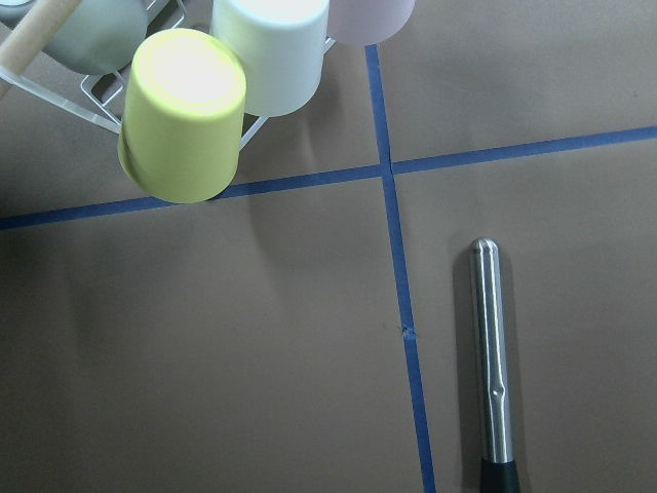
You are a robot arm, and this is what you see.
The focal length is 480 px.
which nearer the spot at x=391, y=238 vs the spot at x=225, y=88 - The spot at x=225, y=88
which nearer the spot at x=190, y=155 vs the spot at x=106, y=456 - The spot at x=190, y=155
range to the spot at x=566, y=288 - 38.4 cm
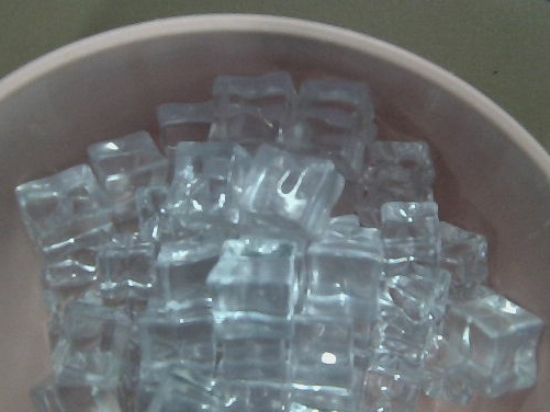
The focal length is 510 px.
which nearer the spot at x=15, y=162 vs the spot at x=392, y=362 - The spot at x=15, y=162
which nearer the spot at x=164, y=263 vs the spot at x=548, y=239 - The spot at x=548, y=239
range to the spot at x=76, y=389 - 18.5 cm
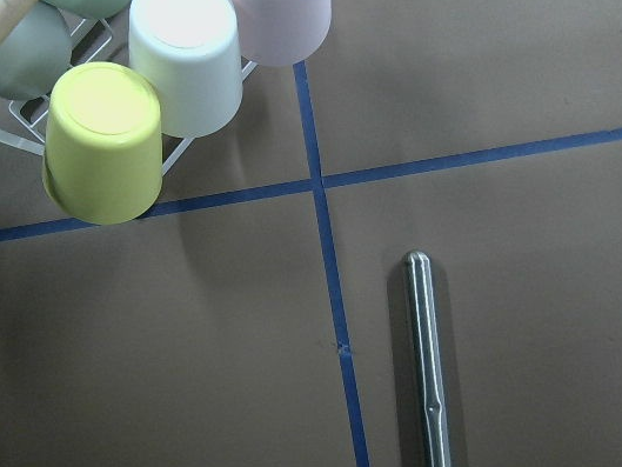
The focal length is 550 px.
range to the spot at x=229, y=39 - 29.8 cm
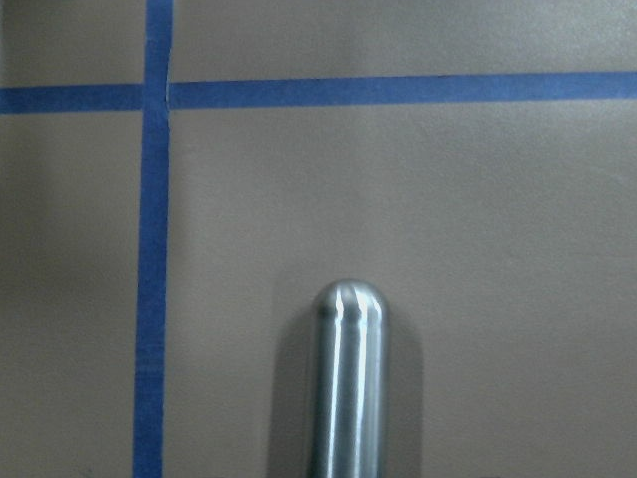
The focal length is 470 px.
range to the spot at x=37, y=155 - 16.1 cm
